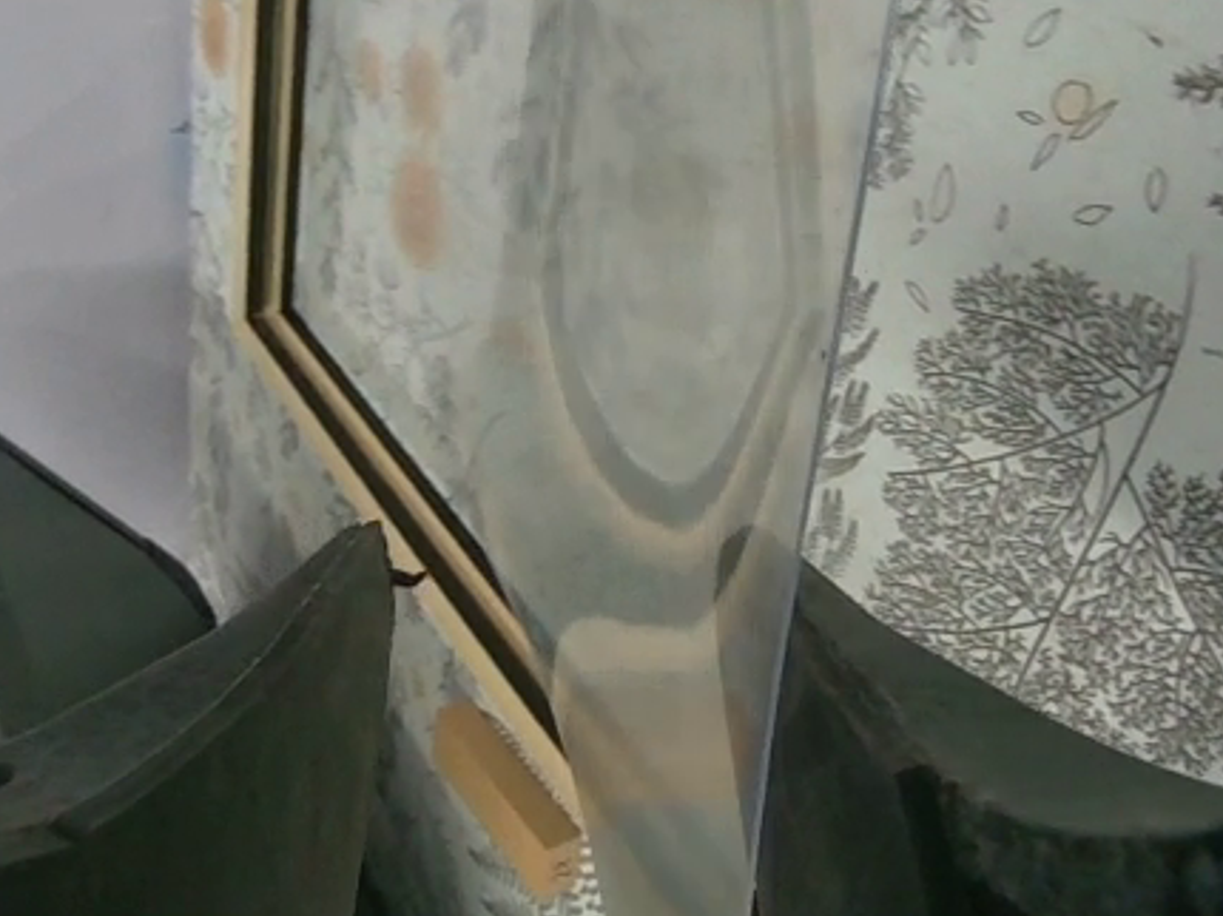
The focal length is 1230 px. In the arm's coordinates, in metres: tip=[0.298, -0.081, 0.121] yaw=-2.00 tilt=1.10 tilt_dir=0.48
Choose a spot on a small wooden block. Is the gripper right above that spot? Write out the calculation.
Small wooden block: at (536, 832)
Going straight down, the gripper lands at: (1129, 398)
Offset right in the image ~ -0.177 m
Offset up in the image ~ -0.191 m
Image right, in the arm's axes = (cos(yaw), sin(yaw)) = (cos(-2.00), sin(-2.00)) = (-0.416, -0.909)
Image up, in the arm's axes = (-sin(yaw), cos(yaw)) = (0.909, -0.416)
Move = offset right * image right + offset up * image up = -0.177 * (-0.416, -0.909) + (-0.191) * (0.909, -0.416) = (-0.100, 0.240) m
Target = tip + move = (0.298, -0.081) + (-0.100, 0.240) = (0.198, 0.159) m
Length of the move = sqrt((-0.100)**2 + 0.240**2) = 0.260 m
Lined up (within 0.02 m)? 0.260 >= 0.02, so no
